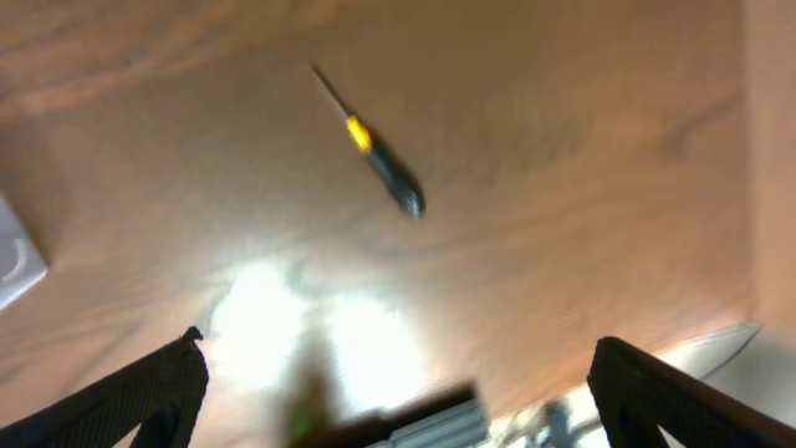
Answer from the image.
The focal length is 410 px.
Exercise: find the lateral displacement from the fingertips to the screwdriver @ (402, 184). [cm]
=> 0.5 cm to the right.
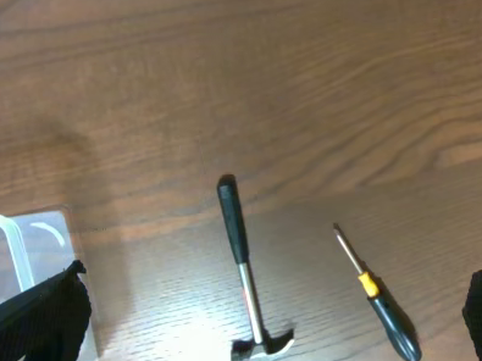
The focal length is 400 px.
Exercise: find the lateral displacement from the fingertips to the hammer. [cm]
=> 1.8 cm to the left.
